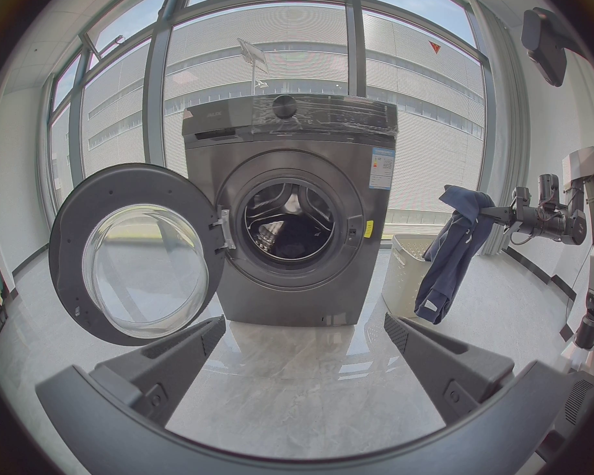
1. What's the range from the camera to the surface at 311,385?
[A] 46.3cm [B] 26.9cm
[A] 46.3cm
2. Pick the nearer of the surface at 432,140 and the surface at 422,98.
[A] the surface at 432,140 [B] the surface at 422,98
[B] the surface at 422,98
3. Say whether the surface at 431,171 is located less than 58cm from the camera that shot this.
[A] Yes [B] No
[B] No
4. So how far is the surface at 422,98 from the surface at 432,140?
[A] 35.4cm [B] 21.8cm
[A] 35.4cm
